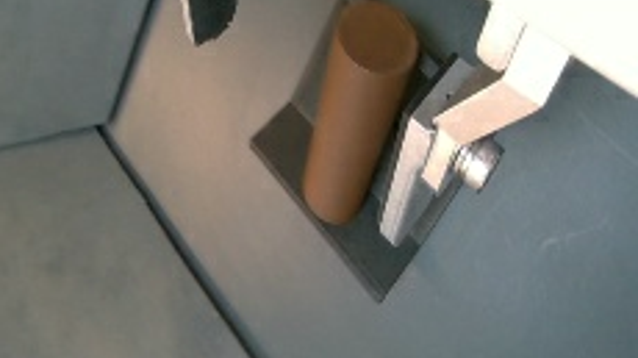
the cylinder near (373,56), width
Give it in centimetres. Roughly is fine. 4
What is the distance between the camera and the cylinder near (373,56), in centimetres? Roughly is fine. 20
